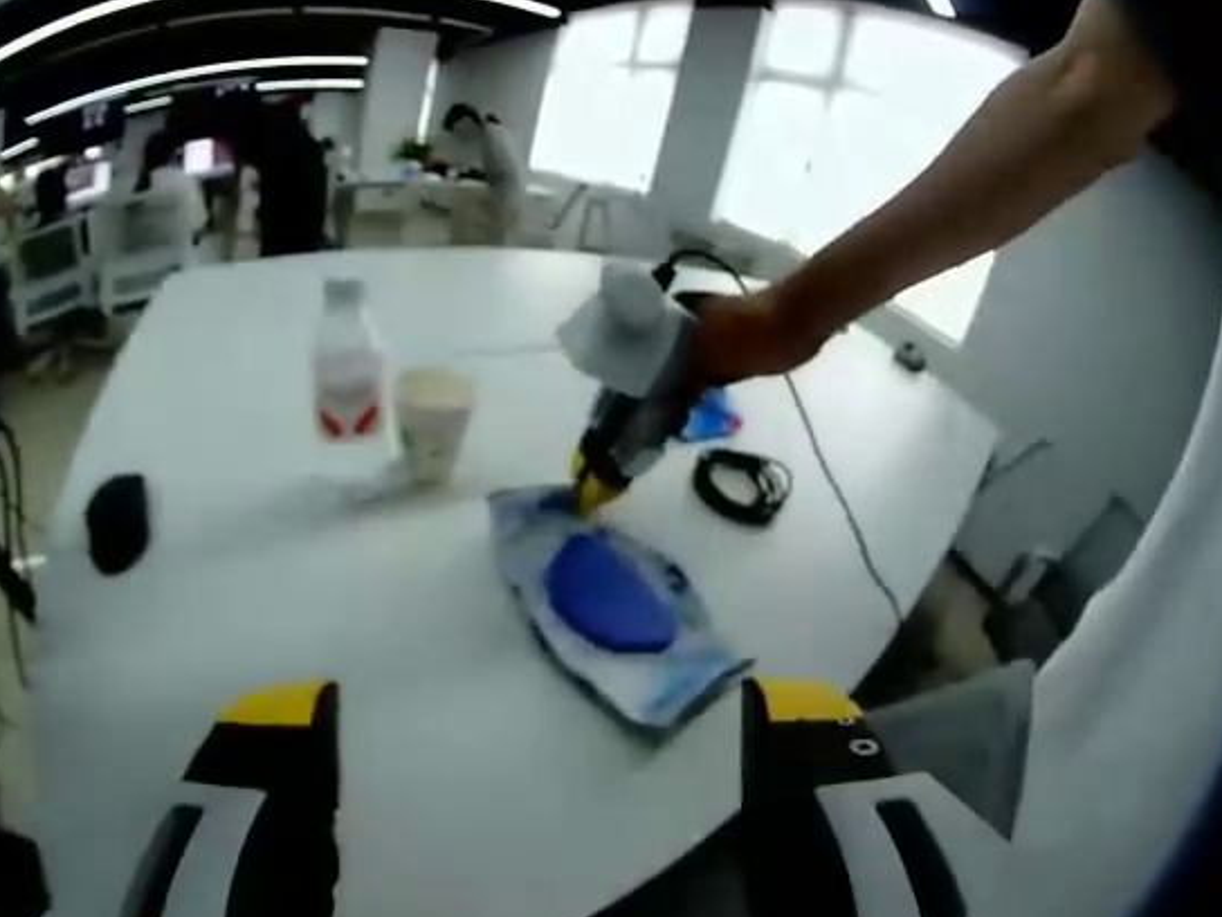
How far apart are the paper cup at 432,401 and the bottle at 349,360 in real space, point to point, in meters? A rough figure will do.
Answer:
Just about 0.08 meters.
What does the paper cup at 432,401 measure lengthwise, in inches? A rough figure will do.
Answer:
Around 4 inches, longest side.
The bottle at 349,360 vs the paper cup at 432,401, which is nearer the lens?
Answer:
The bottle, by the look of it.
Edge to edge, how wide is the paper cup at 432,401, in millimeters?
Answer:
Best guess: 53 millimeters.
